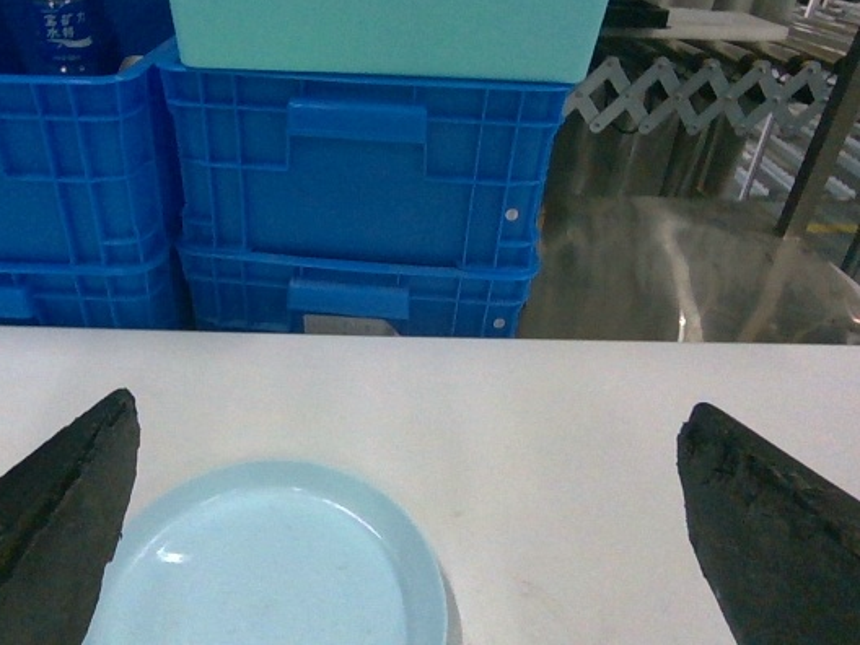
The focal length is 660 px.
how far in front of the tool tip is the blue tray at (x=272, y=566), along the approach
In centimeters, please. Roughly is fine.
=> Approximately 15 cm.
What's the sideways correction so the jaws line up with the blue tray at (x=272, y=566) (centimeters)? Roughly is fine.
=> Approximately 5 cm left.
